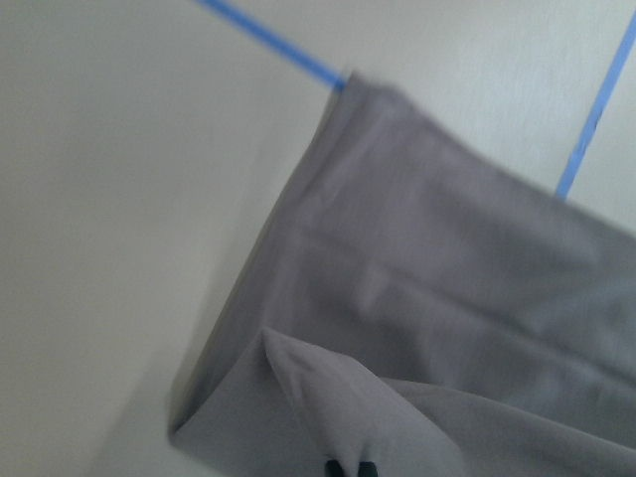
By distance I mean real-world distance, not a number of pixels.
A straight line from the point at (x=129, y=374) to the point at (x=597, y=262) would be 330 mm long.
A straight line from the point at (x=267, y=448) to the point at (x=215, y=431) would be 33 mm long.
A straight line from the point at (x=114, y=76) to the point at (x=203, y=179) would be 82 mm long.
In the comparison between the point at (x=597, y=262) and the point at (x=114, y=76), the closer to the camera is the point at (x=114, y=76).
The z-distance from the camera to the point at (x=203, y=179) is 291 mm.
